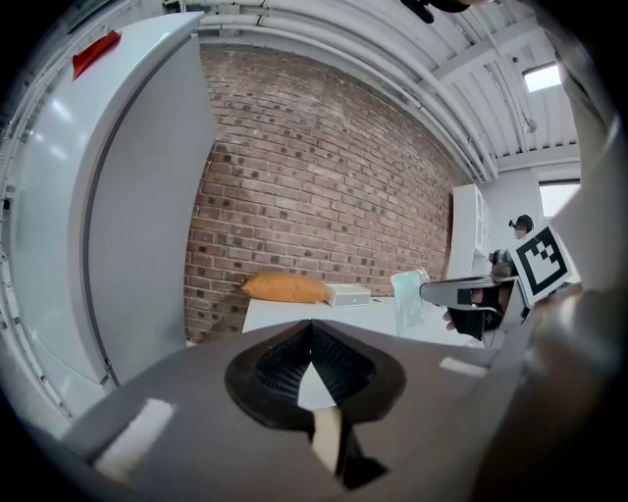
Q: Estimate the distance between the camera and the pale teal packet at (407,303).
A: approx. 7.3 inches
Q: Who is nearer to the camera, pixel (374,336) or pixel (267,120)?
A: pixel (374,336)
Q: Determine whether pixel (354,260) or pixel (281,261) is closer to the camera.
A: pixel (281,261)
